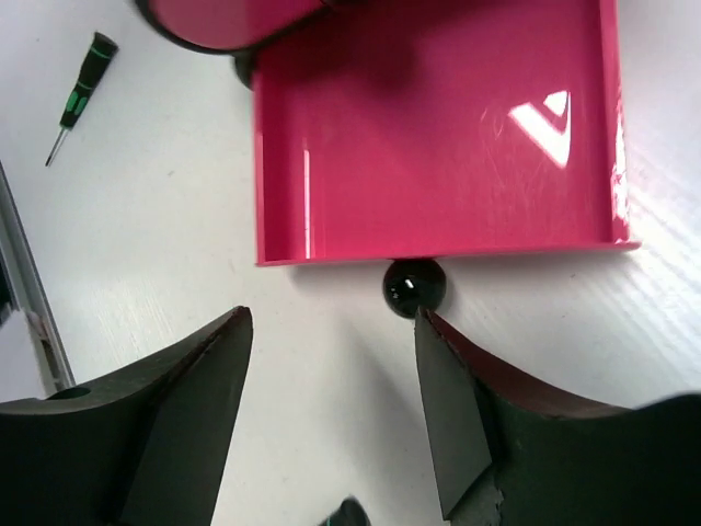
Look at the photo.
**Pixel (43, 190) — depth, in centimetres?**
43.8 cm.

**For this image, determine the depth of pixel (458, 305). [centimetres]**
21.4 cm.

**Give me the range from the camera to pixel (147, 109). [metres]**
0.358 m.

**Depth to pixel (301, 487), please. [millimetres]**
253 mm.

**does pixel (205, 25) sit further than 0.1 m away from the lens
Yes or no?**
Yes.

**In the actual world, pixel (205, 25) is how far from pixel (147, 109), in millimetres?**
193 mm.

